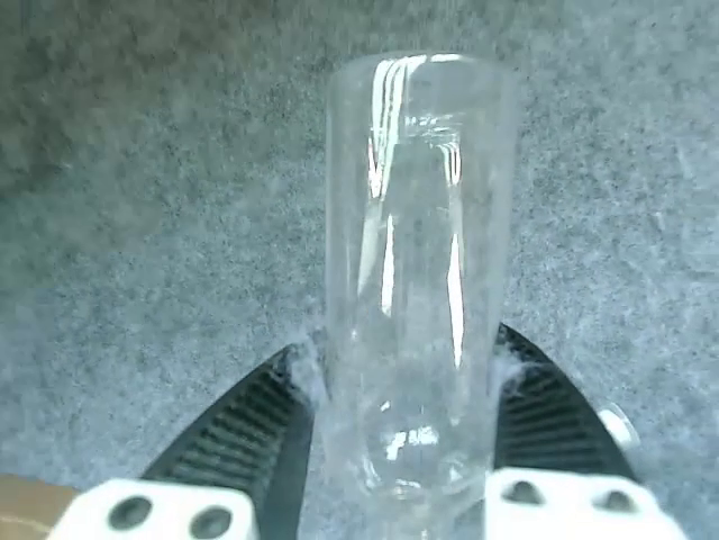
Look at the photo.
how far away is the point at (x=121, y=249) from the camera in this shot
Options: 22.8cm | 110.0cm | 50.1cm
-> 22.8cm
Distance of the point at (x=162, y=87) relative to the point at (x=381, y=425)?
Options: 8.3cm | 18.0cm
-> 18.0cm
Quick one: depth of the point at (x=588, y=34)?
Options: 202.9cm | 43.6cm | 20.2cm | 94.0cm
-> 20.2cm
